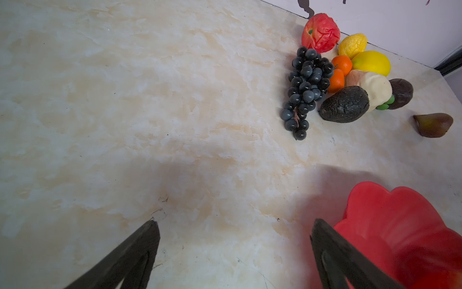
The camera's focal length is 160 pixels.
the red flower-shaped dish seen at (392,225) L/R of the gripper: Right.
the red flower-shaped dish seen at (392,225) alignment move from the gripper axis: 22.8 centimetres to the right, then 12.0 centimetres down.
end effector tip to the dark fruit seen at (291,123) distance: 20.0 centimetres.
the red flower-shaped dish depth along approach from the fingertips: 9.1 centimetres.
